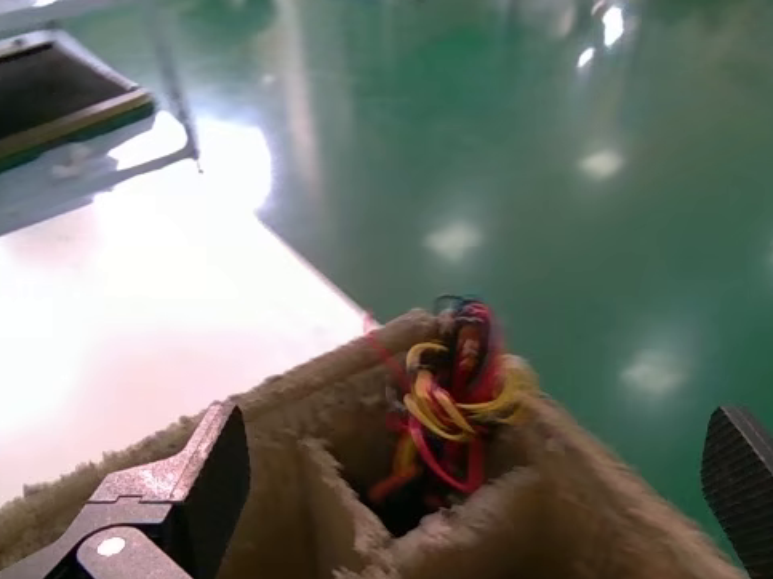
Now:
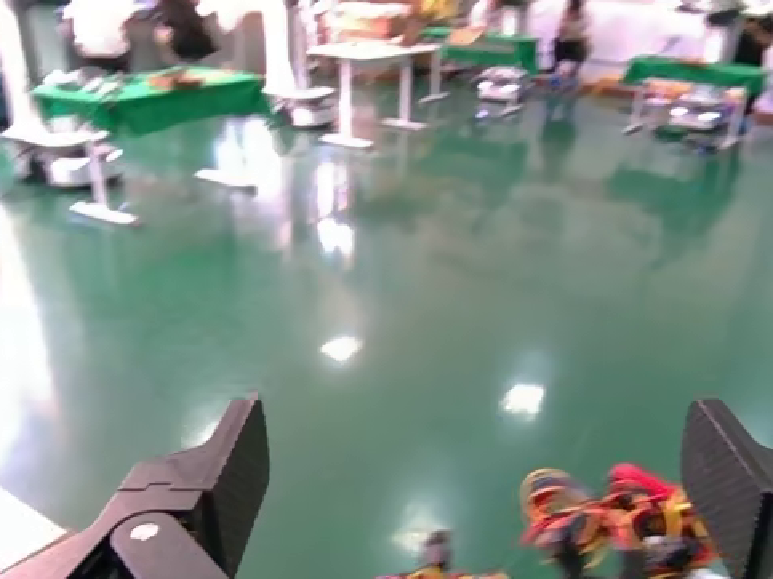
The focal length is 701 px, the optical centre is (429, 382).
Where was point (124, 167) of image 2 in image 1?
out of view
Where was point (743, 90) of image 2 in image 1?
out of view
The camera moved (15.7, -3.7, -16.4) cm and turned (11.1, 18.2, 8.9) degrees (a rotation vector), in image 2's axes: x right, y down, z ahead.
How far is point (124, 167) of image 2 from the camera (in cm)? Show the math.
In image 1: out of view, so can't triangulate
Depth by eye: about 402.7 cm
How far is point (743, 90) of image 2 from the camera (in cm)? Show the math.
In image 1: out of view, so can't triangulate
Depth by eye: about 509.7 cm
